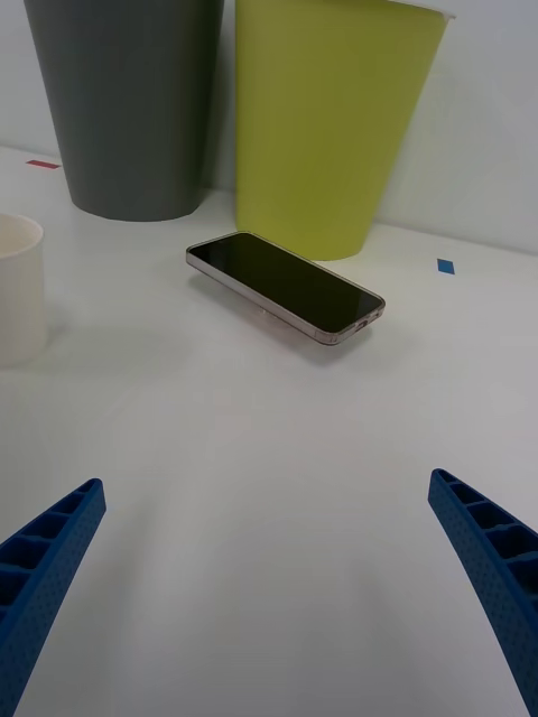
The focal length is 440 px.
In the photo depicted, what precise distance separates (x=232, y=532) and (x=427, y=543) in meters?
0.103

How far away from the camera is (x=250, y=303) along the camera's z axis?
0.397m

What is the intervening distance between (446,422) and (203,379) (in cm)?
17.2

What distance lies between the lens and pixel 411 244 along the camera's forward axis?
22.04 inches

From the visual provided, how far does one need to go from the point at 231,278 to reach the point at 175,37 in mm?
238

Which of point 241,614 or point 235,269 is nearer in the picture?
point 241,614

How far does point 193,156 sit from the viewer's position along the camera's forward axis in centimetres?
49.7

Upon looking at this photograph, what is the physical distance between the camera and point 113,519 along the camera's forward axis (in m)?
0.218

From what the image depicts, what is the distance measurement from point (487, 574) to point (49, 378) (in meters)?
0.272

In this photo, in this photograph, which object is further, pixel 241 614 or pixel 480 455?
pixel 480 455

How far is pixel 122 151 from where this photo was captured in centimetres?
44.9

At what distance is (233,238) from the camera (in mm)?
406

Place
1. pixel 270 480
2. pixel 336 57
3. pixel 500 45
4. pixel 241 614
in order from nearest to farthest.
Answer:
pixel 241 614, pixel 270 480, pixel 336 57, pixel 500 45

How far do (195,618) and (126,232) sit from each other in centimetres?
40.4

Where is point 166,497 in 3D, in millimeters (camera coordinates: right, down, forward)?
(-53, 73, 231)

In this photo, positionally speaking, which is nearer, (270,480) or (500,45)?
(270,480)

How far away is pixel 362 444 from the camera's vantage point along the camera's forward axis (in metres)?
0.280

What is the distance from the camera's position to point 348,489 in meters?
0.251

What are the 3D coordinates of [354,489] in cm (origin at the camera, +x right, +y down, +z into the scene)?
(5.0, 7.4, 25.1)

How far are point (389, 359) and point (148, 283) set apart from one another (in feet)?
0.730

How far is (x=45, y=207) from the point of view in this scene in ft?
1.658

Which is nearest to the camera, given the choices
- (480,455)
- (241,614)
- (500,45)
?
(241,614)

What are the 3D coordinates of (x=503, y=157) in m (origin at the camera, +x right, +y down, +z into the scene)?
(0.287, -0.246, 0.528)
